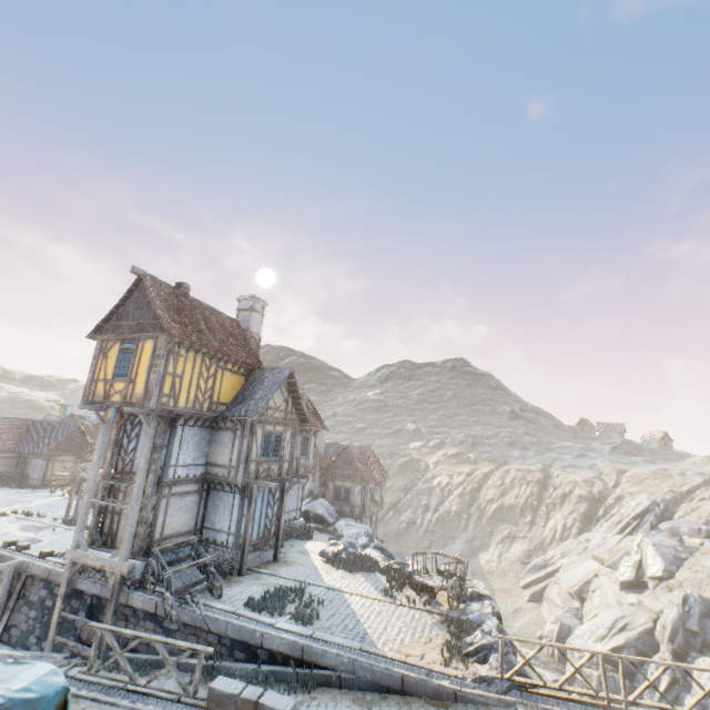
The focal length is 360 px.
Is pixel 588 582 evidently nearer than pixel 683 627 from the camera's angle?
No

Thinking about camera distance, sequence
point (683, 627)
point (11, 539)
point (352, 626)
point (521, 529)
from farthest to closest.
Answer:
1. point (521, 529)
2. point (683, 627)
3. point (11, 539)
4. point (352, 626)

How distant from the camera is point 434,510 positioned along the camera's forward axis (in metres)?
54.8

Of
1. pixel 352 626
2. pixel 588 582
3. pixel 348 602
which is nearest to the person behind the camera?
pixel 352 626

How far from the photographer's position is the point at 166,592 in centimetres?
1260

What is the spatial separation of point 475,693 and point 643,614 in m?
26.4

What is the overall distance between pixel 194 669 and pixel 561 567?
133 feet

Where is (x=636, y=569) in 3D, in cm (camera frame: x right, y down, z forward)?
(2317, 1769, 2925)

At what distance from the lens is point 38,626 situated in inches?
569

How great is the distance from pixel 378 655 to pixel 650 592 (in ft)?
93.1

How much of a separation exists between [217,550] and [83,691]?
821 centimetres

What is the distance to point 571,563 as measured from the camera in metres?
37.5

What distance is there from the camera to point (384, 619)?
516 inches

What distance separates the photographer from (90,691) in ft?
27.6

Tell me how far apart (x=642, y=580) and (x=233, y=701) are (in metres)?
34.4

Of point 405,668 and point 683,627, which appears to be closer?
point 405,668

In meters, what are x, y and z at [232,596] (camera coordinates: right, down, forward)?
(-4.83, 9.52, 14.00)

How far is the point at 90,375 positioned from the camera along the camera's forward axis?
51.4 feet

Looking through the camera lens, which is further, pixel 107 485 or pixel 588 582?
pixel 588 582

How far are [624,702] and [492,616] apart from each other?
16.3ft

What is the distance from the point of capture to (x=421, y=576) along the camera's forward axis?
1523cm

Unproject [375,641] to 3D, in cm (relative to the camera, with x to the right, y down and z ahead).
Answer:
(67, 936, 1159)

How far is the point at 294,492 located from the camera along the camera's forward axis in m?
23.4
